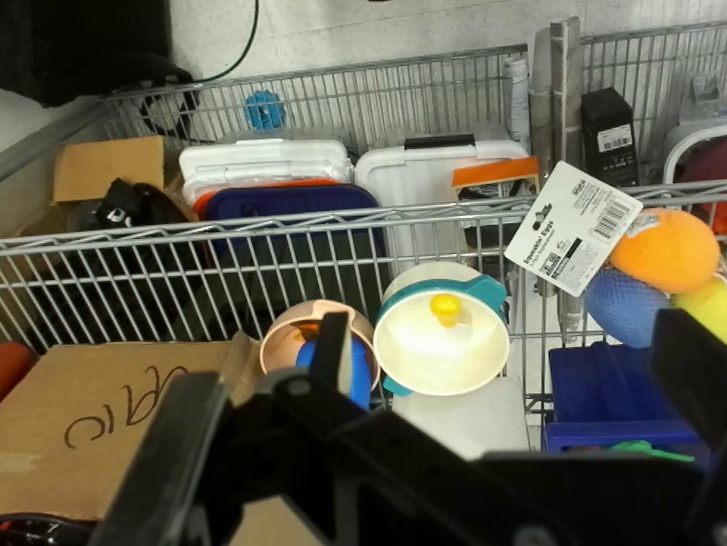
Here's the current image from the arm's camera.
I'd like the distance from the camera to the ball at (446, 307). Report lengths in mm. Number only. 477
What's the depth of the point at (54, 399) in this frame in mm? Number only. 574
How far does the camera sit from the point at (178, 355) in mm? Number only. 601
Quick one: the point at (376, 26) or the point at (427, 462), which is farther out from the camera? point at (376, 26)
What's the z-distance of the point at (687, 282) from the camera in mm? Number only. 434
Depth reading at the point at (560, 238) in mm? Number only. 468
I'd like the distance from the camera to the point at (624, 491). Report lengths in mm. Number only. 85
Measure how far the point at (687, 282) and the point at (178, 355) are from each other. Report lengths in mm. Number only. 493
